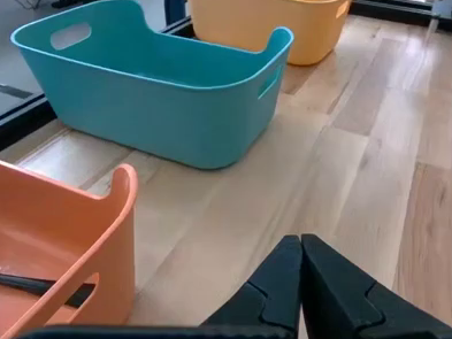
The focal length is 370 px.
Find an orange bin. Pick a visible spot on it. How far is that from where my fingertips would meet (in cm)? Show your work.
Where the fingertips would meet: at (303, 253), depth ≈ 11.0 cm
Orange bin: at (239, 10), depth ≈ 43.4 cm
Forward = object depth - fingertip depth = 43.4 - 11.0 = 32.4 cm
Right of the fingertips ≈ -4.5 cm
Down from the fingertips ≈ -22.7 cm
Total distance = √(forward² + right² + down²) = √(32.4² + (-4.5)² + (-22.7)²) = 39.8 cm
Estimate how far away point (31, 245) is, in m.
0.22
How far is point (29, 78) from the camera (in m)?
2.25
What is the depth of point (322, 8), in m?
0.40
